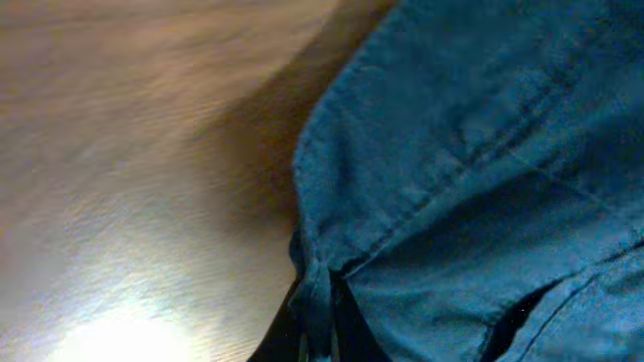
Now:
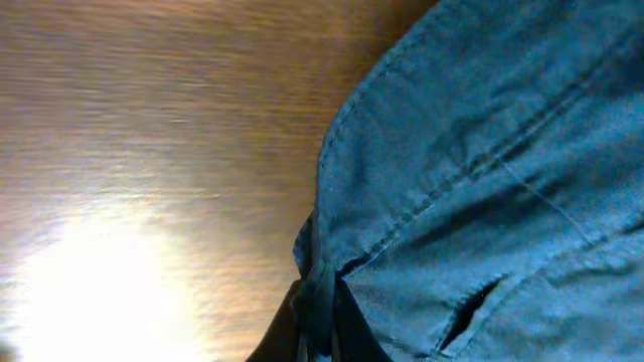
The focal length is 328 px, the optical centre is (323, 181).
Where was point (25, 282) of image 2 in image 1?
out of view
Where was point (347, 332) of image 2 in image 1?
on the gripper
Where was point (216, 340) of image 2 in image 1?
out of view
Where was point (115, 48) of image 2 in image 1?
out of view
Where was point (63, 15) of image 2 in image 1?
out of view
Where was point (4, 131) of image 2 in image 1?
out of view
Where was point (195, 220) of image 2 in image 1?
out of view
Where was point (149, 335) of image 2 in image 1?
out of view
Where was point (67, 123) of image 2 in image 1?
out of view
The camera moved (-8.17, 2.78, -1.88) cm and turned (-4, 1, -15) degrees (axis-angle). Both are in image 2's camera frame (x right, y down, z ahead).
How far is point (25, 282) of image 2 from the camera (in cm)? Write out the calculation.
Same point in image 1: out of view, so can't triangulate
Depth ~ 11.6 cm
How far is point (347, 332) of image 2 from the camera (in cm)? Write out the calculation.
Same point in image 1: it moves with the camera, so can't triangulate
Depth ~ 6.4 cm
